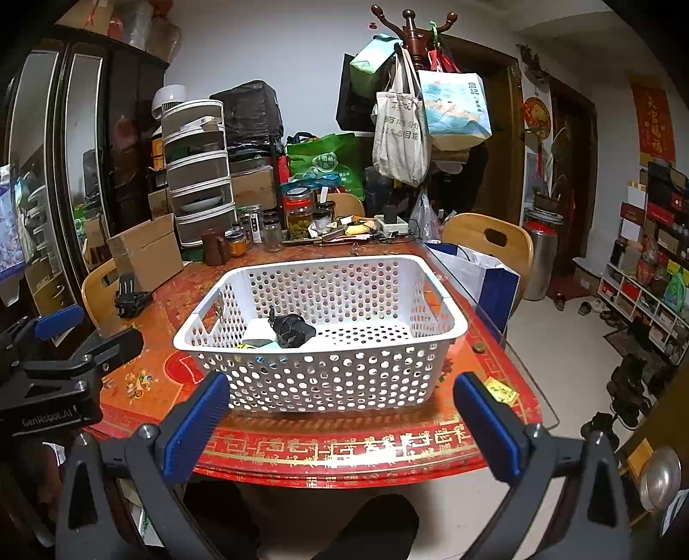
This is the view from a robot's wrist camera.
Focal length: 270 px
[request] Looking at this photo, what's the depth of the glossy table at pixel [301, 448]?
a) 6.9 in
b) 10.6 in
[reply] b)
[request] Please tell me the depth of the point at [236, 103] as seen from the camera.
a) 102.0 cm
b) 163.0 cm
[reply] a)
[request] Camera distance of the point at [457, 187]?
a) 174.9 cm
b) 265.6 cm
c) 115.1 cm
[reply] c)
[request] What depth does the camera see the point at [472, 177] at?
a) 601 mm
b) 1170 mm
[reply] b)
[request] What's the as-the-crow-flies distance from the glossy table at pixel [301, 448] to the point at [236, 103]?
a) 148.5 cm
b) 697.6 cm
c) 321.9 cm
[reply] a)
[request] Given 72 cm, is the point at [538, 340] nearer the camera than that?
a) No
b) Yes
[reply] a)
